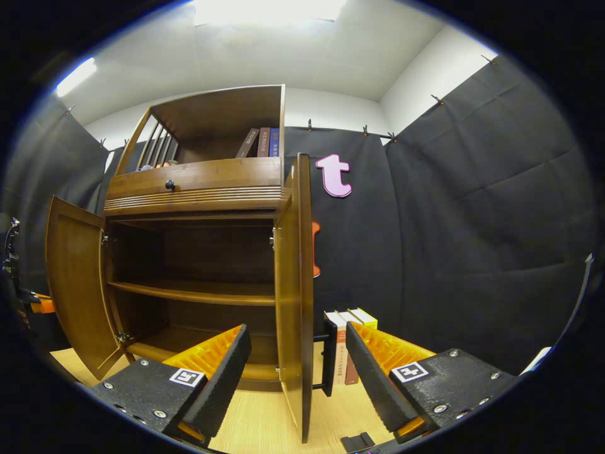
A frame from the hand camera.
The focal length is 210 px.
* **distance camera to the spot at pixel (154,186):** 17.7 inches
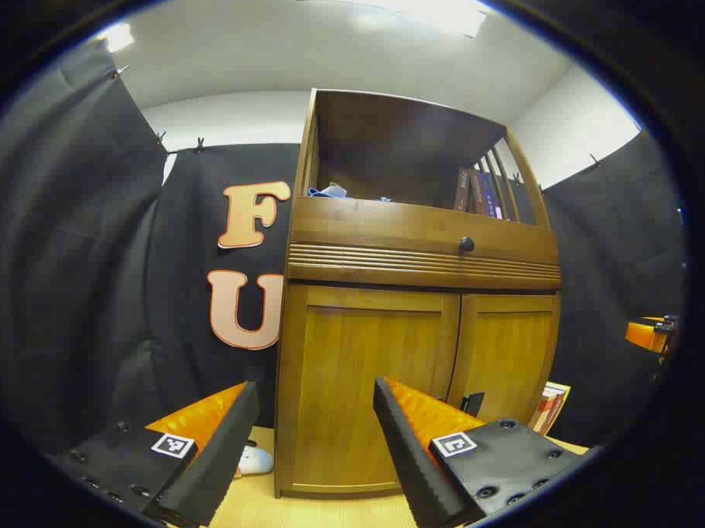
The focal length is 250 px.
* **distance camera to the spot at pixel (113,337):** 19.3 inches
